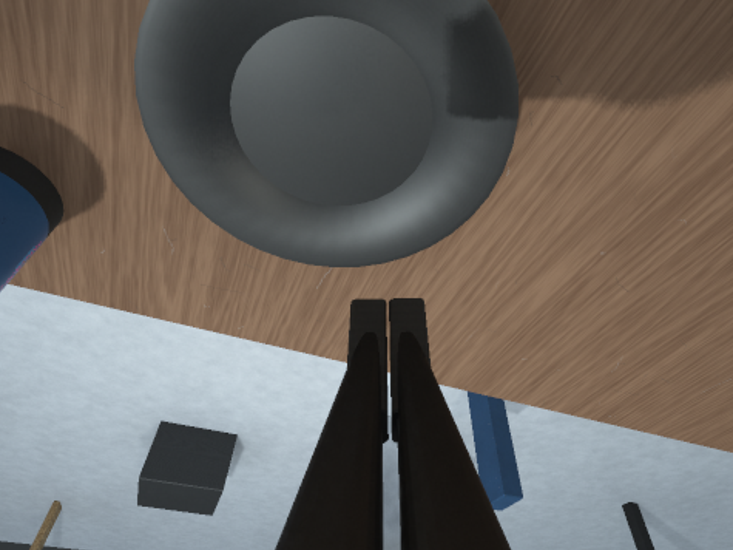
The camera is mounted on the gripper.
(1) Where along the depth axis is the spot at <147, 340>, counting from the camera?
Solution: 158.5cm
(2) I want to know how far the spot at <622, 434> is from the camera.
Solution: 197.3cm
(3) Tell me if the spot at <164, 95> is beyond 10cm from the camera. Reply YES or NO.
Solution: YES
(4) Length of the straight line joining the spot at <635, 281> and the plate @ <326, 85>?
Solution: 22.2cm
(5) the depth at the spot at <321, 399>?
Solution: 183.5cm
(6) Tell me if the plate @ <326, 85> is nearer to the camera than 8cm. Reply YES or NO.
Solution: NO
